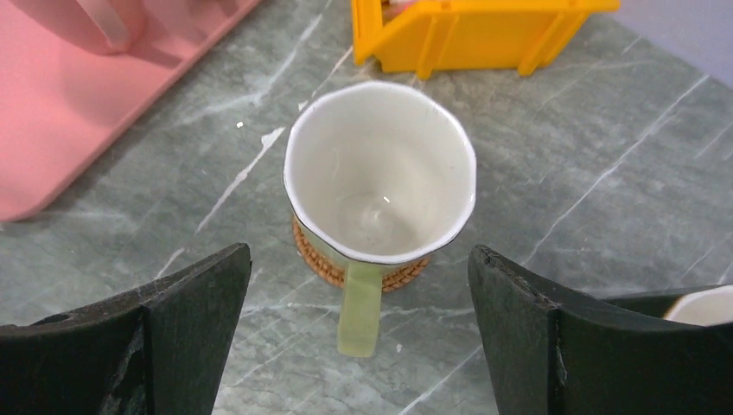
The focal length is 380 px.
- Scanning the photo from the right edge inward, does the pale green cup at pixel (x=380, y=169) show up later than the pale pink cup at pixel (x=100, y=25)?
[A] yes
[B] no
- [B] no
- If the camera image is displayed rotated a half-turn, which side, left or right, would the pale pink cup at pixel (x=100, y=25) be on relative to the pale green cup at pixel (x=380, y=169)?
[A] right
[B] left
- [A] right
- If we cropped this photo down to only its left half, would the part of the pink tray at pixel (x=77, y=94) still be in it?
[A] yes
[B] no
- [A] yes
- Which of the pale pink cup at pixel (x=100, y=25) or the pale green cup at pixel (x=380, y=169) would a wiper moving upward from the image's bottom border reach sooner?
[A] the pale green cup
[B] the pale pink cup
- [A] the pale green cup
